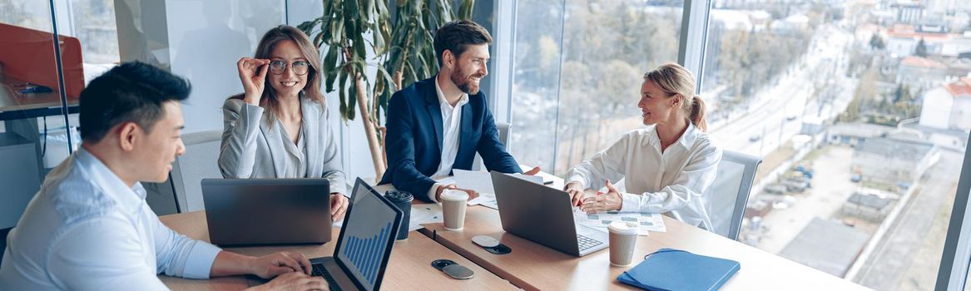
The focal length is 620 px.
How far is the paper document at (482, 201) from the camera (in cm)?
211.1
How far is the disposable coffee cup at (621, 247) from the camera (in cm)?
155.1
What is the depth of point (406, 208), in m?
1.692
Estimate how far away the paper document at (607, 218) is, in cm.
193.5
